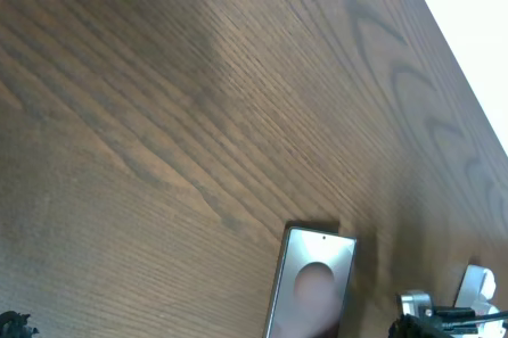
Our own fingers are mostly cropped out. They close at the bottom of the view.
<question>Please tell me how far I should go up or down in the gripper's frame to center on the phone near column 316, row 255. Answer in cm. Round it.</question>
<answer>13 cm down.</answer>
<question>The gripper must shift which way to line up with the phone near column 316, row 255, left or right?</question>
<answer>Right.</answer>
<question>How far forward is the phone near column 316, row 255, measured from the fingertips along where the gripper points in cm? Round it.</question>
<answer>23 cm.</answer>
